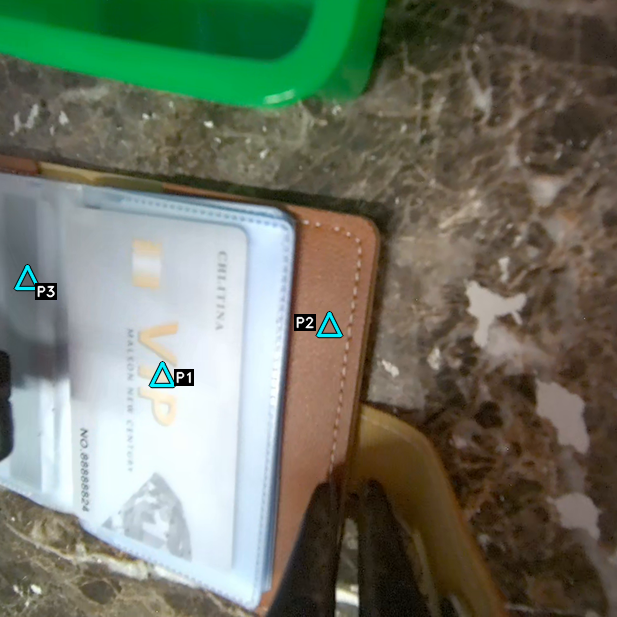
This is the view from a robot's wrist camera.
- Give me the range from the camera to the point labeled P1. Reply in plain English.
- Around 101 mm.
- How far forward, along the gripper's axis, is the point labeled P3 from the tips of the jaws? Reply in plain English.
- 41 mm ahead.
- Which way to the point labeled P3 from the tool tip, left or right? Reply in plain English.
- Hmm, left.
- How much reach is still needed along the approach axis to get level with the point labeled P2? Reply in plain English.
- The point labeled P2: 14 mm.
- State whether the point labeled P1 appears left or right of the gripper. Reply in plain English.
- The point labeled P1? left.
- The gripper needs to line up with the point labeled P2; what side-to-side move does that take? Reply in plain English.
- Roughly 2 mm left.
